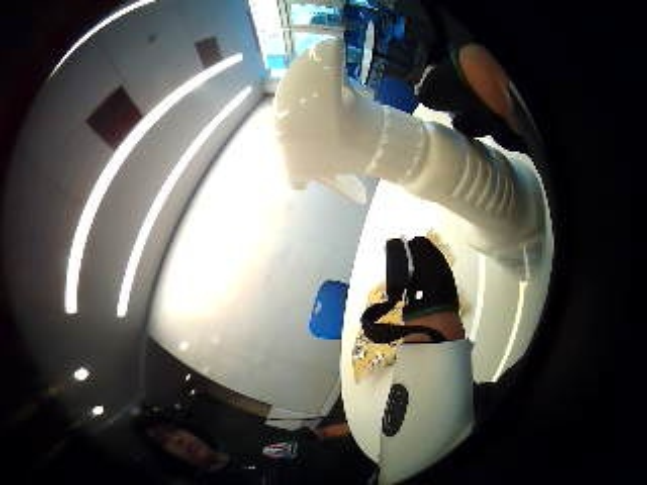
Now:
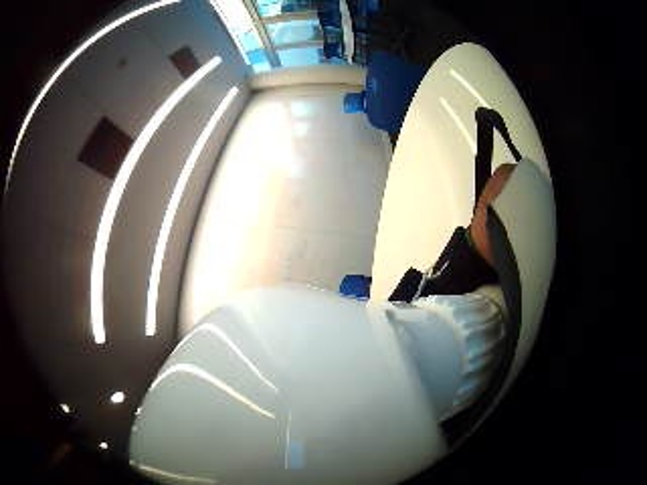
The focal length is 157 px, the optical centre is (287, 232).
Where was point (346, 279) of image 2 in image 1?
[325, 286]
